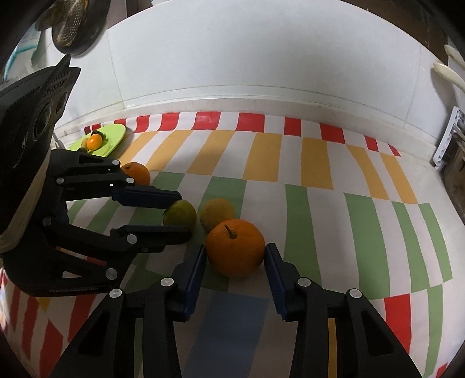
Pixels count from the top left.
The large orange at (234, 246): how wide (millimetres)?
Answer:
Roughly 38mm.
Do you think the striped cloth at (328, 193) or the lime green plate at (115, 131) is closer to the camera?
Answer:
The striped cloth, by the look of it.
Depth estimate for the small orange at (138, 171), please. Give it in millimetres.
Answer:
Somewhere near 167mm.
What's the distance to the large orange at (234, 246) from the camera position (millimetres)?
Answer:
Roughly 105mm.
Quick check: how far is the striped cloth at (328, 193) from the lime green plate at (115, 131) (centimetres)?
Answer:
About 38.1cm apart.
